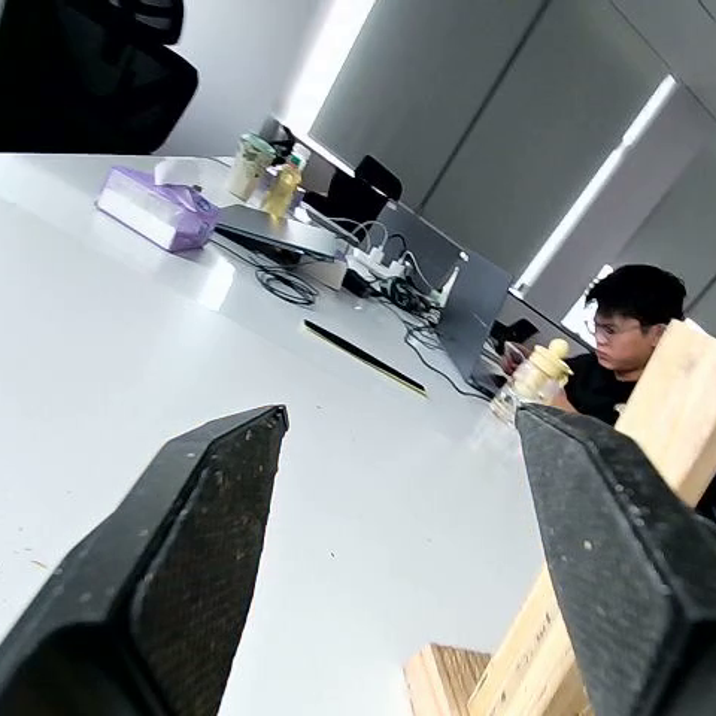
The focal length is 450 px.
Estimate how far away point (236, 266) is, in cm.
67.5
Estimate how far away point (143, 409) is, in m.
0.30
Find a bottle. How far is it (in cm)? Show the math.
Position in the image: (539, 379)
Edges: (517, 367), (553, 396)
Size in pixels = sqrt((553 - 517)^2 + (396 - 367)^2) = 46 px
Physical size ≈ 8.6 cm
Distance from the camera = focal length * physical size / size in pixels = 450 * 8.6 / 46 = 84.1 cm
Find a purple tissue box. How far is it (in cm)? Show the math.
Position in the image: (170, 215)
Edges: (145, 234), (170, 185)
Size in pixels = sqrt((170 - 145)^2 + (234 - 185)^2) = 55 px
Physical size ≈ 6.6 cm
Distance from the camera = focal length * physical size / size in pixels = 450 * 6.6 / 55 = 54.0 cm
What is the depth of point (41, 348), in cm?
28.8
